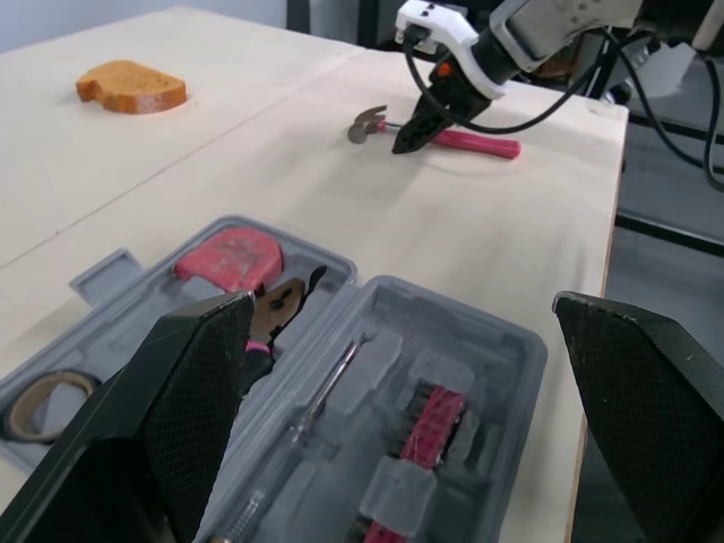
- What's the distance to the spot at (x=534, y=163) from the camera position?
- 463 mm
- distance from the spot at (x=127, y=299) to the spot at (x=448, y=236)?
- 237 mm
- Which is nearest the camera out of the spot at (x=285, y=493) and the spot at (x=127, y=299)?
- The spot at (x=285, y=493)
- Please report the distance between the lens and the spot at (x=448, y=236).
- 360 mm
